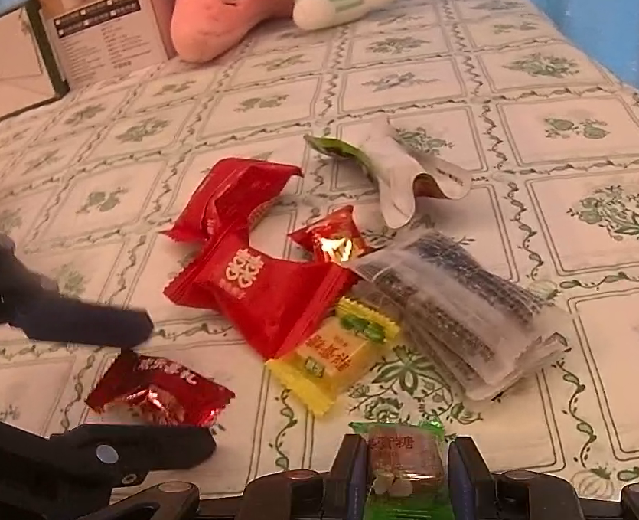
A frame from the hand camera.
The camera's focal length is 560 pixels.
What is the distance between point (477, 433) and point (233, 171), measured point to point?
A. 504 millimetres B. 180 millimetres C. 843 millimetres D. 301 millimetres
B. 180 millimetres
Okay, point (233, 171) versus point (477, 433): which one's closer to the camera?
A. point (477, 433) B. point (233, 171)
A. point (477, 433)
What margin of depth does point (550, 40) have over point (467, 184)?
A. 415 millimetres B. 126 millimetres C. 229 millimetres
B. 126 millimetres
Length of the straight line joining point (467, 184) and point (57, 152)?
A. 362 millimetres B. 747 millimetres C. 3183 millimetres D. 1542 millimetres
A. 362 millimetres
what is distance of point (57, 152) to the camera
A. 463 millimetres B. 195 millimetres C. 712 millimetres D. 300 millimetres
A. 463 millimetres
depth from camera for point (459, 260)
A. 115 millimetres B. 214 millimetres
B. 214 millimetres
